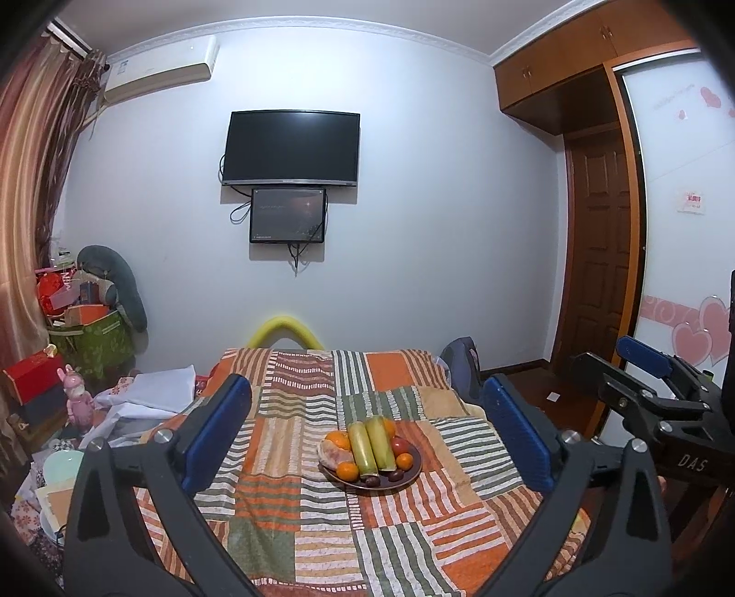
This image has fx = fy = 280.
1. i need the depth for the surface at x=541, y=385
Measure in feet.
I'd say 5.9 ft.
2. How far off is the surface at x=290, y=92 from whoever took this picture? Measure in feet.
Roughly 4.2 ft from the viewpoint.
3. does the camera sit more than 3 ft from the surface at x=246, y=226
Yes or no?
yes
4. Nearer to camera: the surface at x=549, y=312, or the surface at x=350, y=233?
The nearer one is the surface at x=350, y=233.
